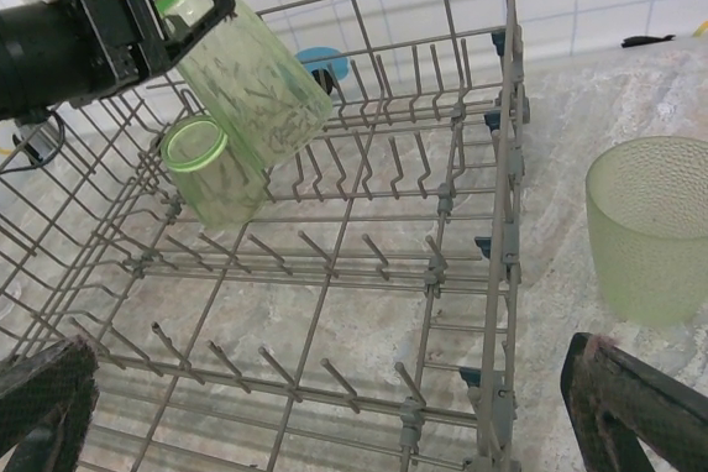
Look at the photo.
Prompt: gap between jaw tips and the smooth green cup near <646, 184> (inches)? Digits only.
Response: 11.9

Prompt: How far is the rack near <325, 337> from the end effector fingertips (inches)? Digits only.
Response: 12.9

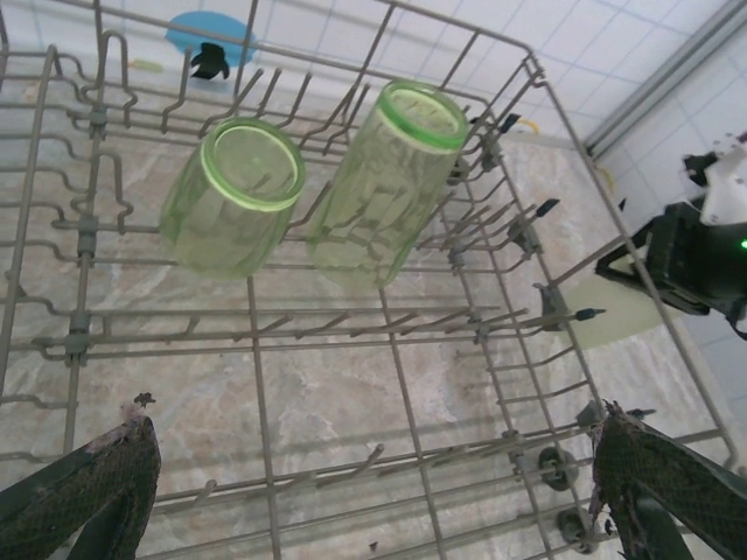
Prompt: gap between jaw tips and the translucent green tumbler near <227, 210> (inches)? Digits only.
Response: 7.9

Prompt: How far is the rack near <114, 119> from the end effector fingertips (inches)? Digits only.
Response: 16.3

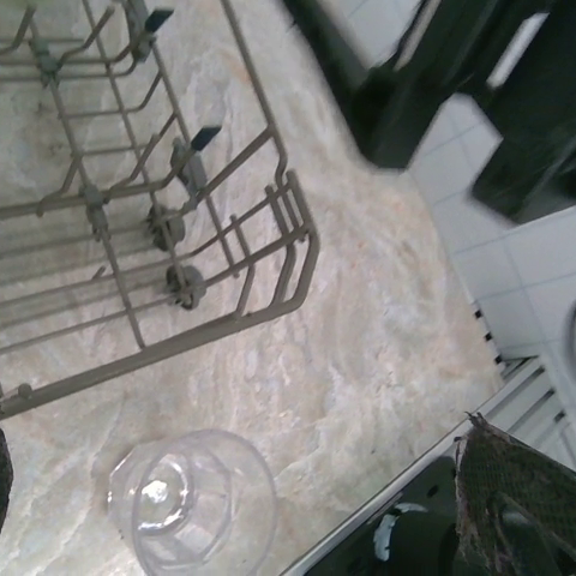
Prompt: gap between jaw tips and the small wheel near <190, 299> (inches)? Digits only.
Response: 9.5

